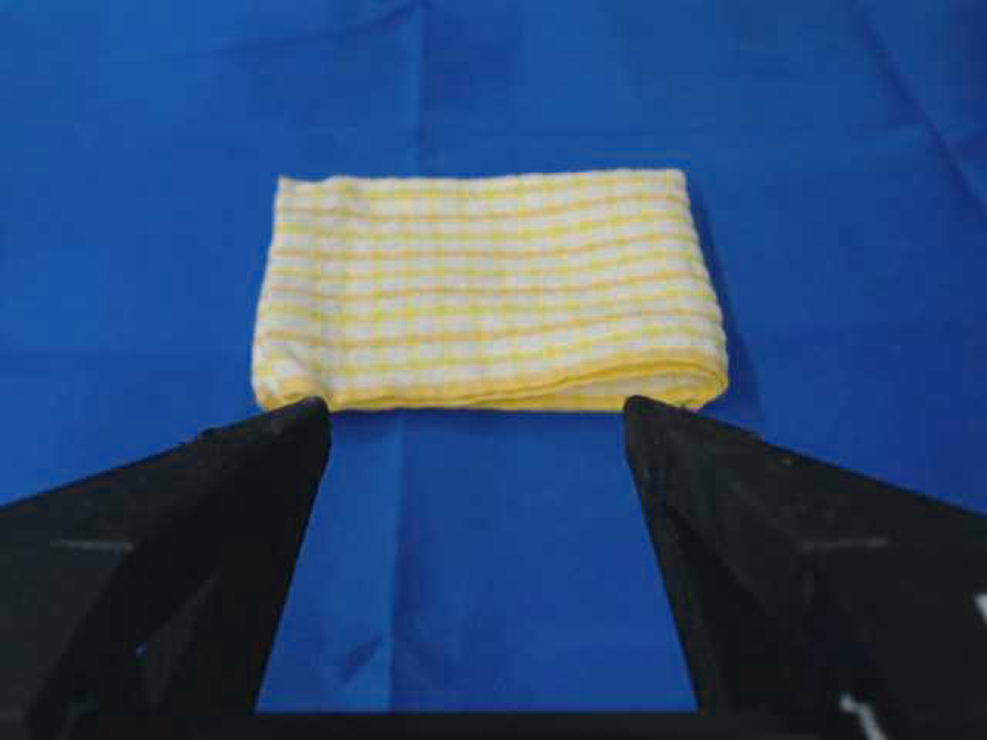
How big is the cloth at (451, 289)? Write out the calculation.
Real size ~ 18.5 cm
Edges: (262, 289), (711, 289)
Size in the image = 711 - 262 = 449 px
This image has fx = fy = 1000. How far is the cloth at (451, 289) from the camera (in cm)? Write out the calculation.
Depth = focal length * real size / size in the image = 1000 * 18.5 / 449 = 41.2 cm
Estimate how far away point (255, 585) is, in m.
0.13
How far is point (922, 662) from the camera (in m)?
0.08
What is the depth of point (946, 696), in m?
0.08
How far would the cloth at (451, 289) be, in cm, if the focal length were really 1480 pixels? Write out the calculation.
Depth = focal length * real size / size in the image = 1480 * 18.5 / 449 = 61.0 cm
